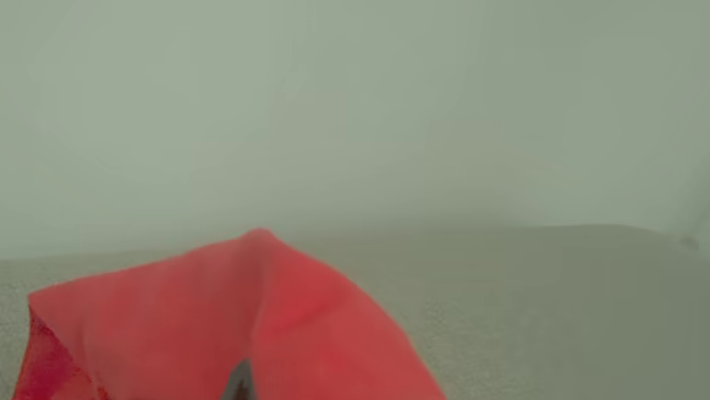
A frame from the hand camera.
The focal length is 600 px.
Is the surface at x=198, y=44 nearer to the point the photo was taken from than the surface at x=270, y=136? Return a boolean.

True

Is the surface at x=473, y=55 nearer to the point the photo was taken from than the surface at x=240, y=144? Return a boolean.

False

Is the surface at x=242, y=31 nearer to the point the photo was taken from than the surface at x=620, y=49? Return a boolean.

True

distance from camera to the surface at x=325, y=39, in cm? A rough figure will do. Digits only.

50

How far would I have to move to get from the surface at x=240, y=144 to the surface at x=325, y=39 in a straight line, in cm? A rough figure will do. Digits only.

10

